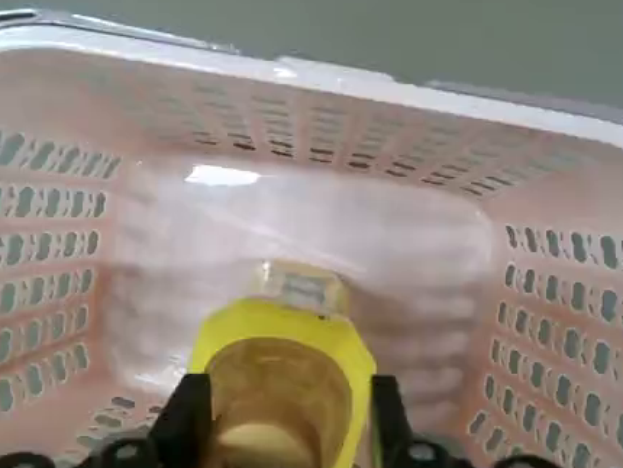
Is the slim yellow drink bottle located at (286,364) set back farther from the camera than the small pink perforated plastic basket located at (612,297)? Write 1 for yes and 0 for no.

0

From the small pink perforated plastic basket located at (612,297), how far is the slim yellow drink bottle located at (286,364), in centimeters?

14.9 centimeters

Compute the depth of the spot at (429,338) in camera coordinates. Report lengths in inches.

It's roughly 13.8 inches from the lens.

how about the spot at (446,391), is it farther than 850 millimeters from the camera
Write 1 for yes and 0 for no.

0

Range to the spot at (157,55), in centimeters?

The spot at (157,55) sits about 17.9 centimeters away.

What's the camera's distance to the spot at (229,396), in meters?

It's 0.148 meters away.

